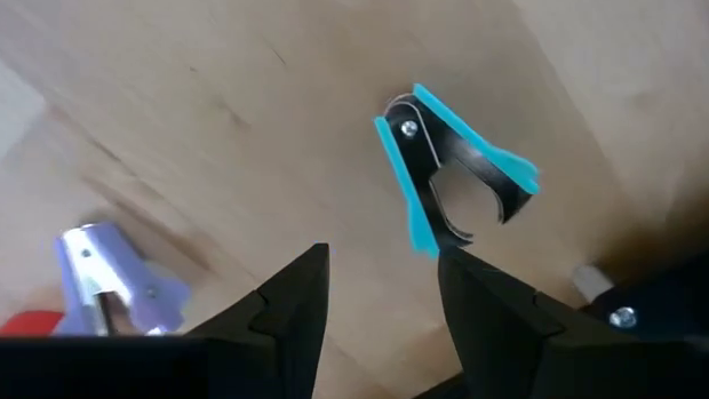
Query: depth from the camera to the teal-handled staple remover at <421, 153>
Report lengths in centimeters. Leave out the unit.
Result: 12
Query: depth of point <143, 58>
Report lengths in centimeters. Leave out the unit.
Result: 12
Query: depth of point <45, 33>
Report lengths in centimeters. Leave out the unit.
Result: 12
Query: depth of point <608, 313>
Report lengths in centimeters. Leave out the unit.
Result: 14
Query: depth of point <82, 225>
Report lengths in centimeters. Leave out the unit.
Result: 15
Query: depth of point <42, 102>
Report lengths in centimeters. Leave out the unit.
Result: 13
